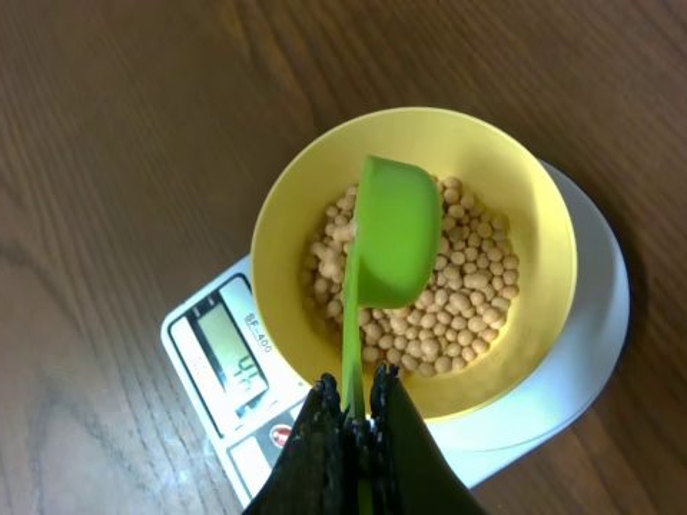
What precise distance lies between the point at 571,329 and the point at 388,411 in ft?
0.486

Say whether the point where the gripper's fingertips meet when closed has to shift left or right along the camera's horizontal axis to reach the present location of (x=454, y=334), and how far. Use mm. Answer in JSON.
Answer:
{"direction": "right", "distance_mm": 47}

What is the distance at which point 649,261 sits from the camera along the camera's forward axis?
0.759 feet

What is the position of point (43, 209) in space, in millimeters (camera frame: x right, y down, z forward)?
(-198, -32, 305)

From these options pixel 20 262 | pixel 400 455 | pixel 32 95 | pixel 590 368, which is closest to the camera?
pixel 400 455

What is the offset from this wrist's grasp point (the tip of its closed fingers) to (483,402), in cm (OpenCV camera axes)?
(4.6, 1.3, 5.8)

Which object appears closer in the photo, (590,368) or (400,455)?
(400,455)

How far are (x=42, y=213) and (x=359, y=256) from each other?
0.278 m

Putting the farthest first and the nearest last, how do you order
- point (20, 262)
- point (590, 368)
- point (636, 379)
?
point (20, 262) > point (636, 379) > point (590, 368)

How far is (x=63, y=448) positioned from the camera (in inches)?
10.54

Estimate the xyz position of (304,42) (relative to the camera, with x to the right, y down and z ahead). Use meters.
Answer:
(-0.025, -0.138, 0.295)

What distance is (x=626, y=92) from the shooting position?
0.823ft

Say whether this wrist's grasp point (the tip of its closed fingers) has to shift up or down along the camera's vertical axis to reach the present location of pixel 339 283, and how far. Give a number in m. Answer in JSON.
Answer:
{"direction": "up", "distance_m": 0.022}

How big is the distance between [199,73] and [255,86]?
4.2cm

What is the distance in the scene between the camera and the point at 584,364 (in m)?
0.192

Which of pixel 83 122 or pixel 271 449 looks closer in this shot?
pixel 271 449

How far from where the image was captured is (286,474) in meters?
0.066

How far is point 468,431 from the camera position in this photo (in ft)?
0.645

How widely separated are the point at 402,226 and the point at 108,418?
0.233 meters

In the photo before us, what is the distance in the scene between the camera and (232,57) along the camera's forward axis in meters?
0.302

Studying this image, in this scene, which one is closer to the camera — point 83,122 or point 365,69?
point 365,69

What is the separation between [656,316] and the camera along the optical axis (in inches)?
8.88

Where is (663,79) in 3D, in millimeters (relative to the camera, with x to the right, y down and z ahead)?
(173, -97, 249)

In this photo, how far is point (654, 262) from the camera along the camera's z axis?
0.757 feet

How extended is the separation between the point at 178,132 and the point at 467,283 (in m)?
0.209

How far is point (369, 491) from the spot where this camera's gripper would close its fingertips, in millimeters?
33

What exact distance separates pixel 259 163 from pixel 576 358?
19.9 cm
